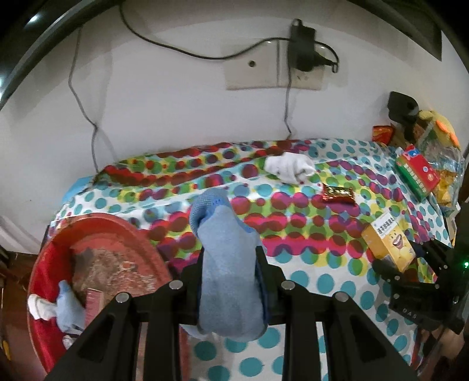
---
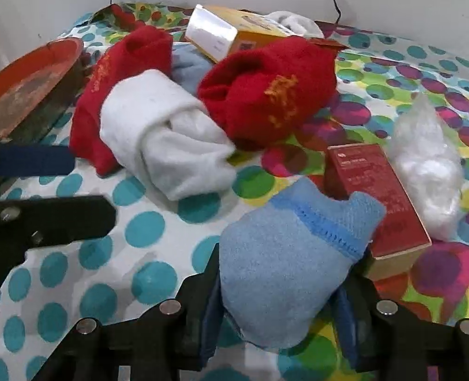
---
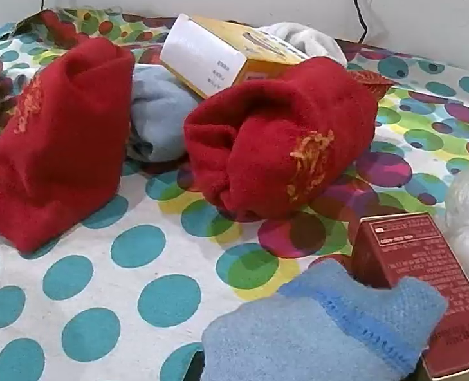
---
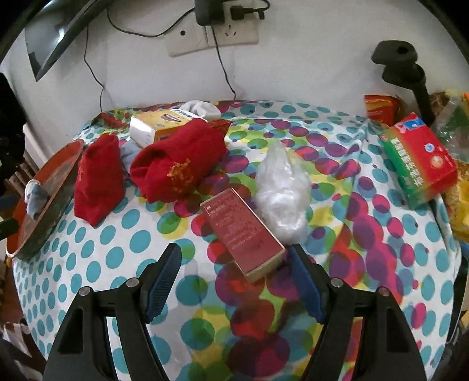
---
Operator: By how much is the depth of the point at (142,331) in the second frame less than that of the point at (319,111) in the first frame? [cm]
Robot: 21.7 cm
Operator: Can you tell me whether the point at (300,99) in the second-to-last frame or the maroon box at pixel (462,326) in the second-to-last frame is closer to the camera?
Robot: the maroon box at pixel (462,326) in the second-to-last frame
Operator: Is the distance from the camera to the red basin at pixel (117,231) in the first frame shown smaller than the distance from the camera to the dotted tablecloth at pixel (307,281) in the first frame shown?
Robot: no
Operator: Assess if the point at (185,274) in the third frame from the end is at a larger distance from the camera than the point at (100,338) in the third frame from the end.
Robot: yes
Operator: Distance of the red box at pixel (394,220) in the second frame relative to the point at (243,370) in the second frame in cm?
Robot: 8.5 cm
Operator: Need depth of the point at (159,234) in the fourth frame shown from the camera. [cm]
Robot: 14.9 cm
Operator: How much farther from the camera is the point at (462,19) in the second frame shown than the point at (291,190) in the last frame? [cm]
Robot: 8.6 cm
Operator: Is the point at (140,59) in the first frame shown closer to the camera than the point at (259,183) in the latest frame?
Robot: no
